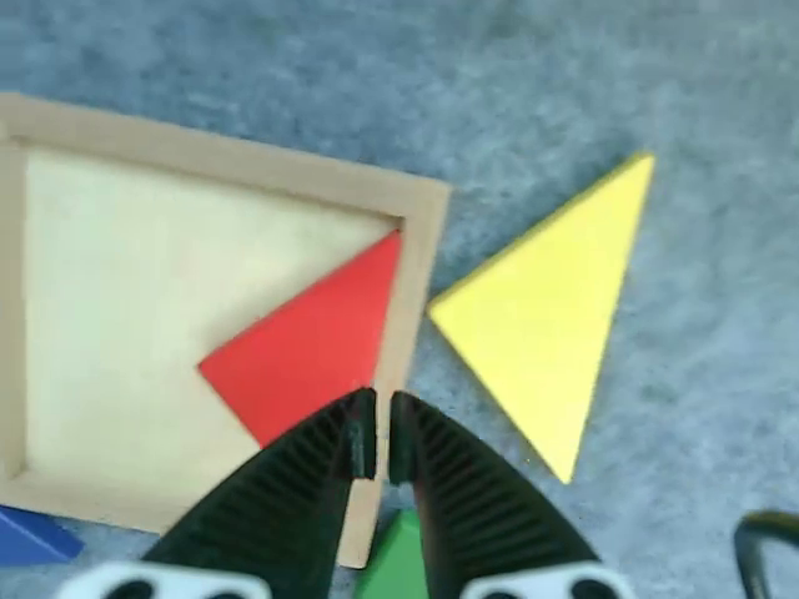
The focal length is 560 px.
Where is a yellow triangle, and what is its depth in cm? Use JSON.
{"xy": [549, 332], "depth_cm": 15.0}
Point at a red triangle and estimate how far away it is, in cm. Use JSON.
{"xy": [306, 351], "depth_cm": 15.2}
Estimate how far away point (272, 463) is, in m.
0.095
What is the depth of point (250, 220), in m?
0.149
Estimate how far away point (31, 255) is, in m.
0.154
